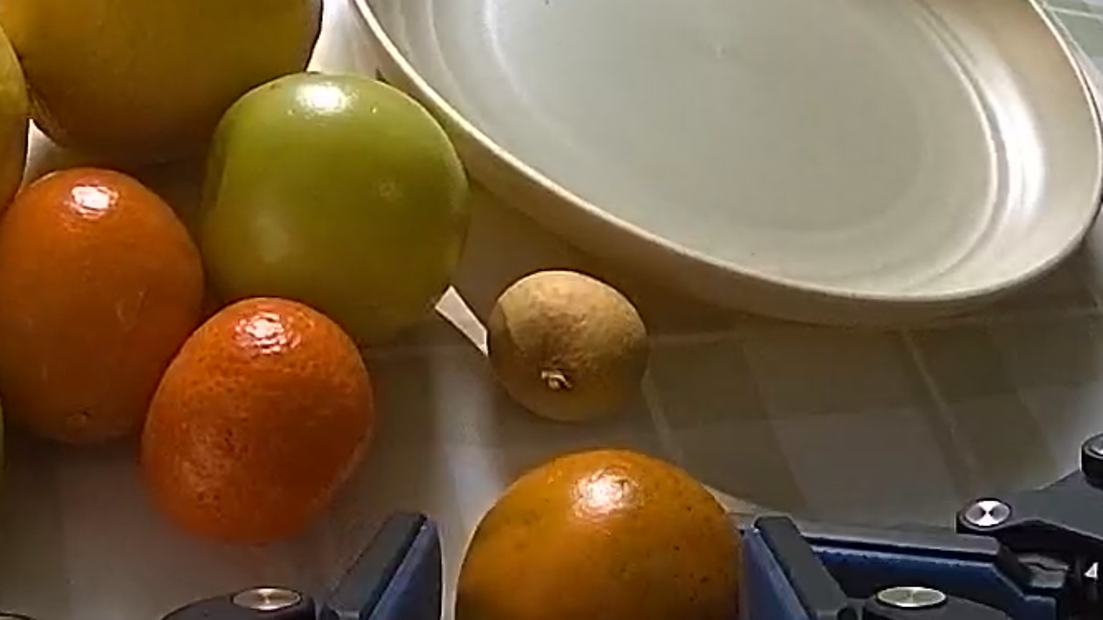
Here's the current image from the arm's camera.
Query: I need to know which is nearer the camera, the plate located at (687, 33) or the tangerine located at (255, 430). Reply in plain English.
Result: Of the plate located at (687, 33) and the tangerine located at (255, 430), nearest the camera position is the tangerine.
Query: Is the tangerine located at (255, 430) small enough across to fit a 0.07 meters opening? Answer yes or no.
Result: Yes.
